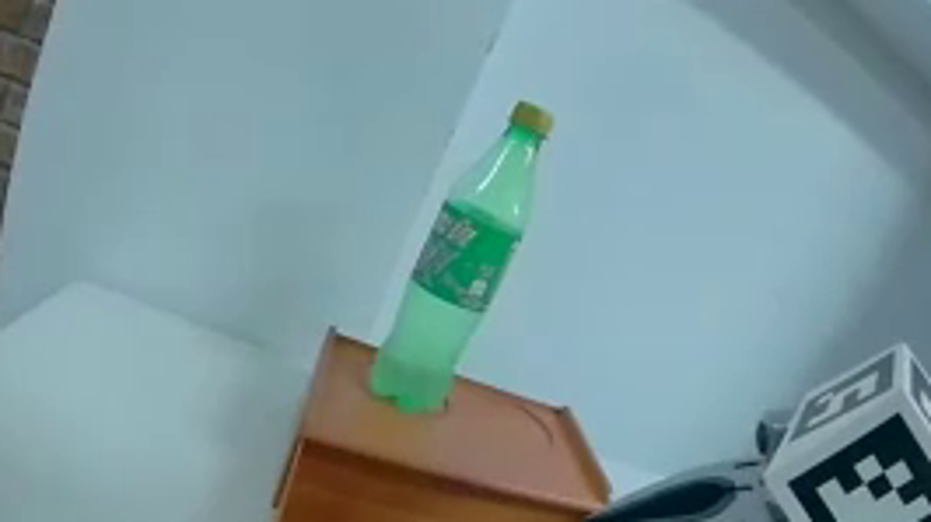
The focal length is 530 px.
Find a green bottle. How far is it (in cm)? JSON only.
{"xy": [481, 222], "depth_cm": 34.5}
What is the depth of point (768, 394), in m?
0.894
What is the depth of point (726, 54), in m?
0.653
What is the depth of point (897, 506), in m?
0.170
